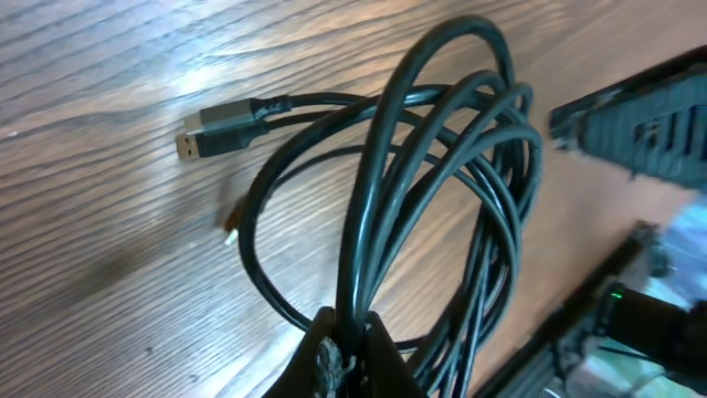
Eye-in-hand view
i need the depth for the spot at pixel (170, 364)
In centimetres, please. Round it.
About 20 centimetres.
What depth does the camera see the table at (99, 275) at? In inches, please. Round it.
About 7 inches.
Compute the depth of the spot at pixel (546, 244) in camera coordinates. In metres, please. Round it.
About 0.38 metres.
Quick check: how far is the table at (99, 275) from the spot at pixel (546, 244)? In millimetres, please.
About 388 millimetres.
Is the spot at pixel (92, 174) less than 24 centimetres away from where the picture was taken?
Yes.
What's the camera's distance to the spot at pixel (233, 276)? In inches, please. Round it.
About 8 inches.
